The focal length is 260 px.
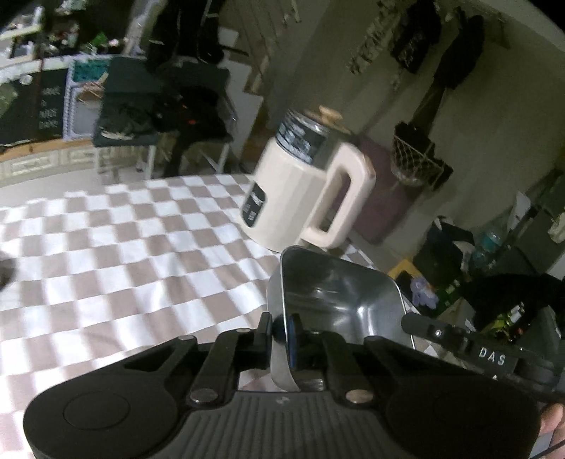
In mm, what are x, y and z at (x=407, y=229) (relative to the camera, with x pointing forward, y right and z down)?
(2084, 1082, -247)

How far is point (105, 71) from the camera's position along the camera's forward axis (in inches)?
41.08

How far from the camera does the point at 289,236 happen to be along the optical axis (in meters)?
0.42

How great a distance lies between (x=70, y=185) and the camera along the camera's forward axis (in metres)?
1.29

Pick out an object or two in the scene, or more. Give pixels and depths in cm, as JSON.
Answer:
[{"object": "checkered cloth", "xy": [124, 254], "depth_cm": 30.7}, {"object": "cream jug", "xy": [304, 198], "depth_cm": 37.2}]

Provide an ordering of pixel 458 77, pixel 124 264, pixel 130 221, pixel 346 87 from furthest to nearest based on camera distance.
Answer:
pixel 346 87 → pixel 458 77 → pixel 130 221 → pixel 124 264

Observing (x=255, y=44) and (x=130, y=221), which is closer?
(x=130, y=221)

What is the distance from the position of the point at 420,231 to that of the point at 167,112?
2.11m

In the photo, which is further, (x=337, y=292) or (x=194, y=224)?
(x=194, y=224)

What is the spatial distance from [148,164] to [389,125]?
1919 mm

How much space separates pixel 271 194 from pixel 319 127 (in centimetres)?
12.1

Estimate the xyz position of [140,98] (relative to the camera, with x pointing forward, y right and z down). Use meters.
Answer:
(1.254, -0.887, -0.999)

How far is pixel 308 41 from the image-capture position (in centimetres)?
206.3

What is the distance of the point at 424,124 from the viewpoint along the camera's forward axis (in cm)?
168.9

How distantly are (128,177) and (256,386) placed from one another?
6.014 feet

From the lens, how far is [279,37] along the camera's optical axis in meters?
1.56

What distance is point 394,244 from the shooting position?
219.9 centimetres

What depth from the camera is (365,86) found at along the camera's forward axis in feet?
6.33
